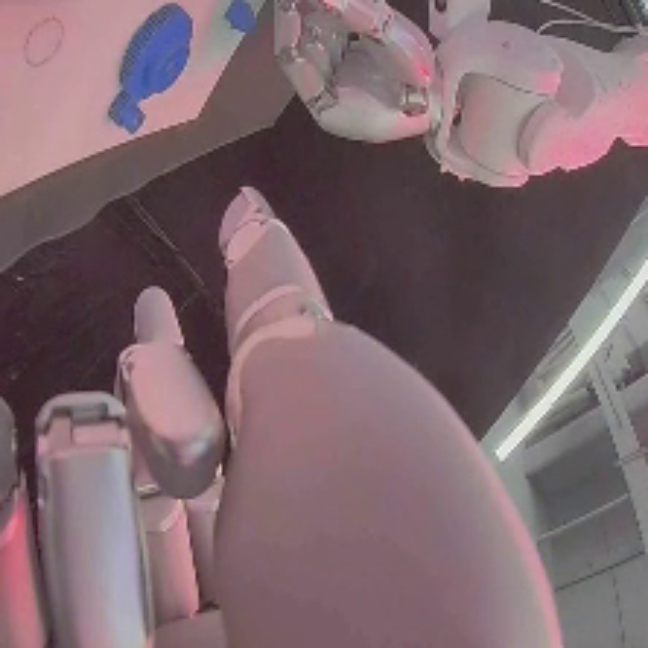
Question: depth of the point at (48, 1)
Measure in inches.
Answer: 5.1 in.

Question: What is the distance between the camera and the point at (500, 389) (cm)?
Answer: 129.1 cm.

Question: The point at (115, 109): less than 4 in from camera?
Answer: No.

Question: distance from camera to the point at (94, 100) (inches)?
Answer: 8.6 in.

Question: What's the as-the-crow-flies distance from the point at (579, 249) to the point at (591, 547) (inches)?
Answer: 77.7 in.

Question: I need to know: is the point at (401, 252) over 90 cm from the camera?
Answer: Yes.

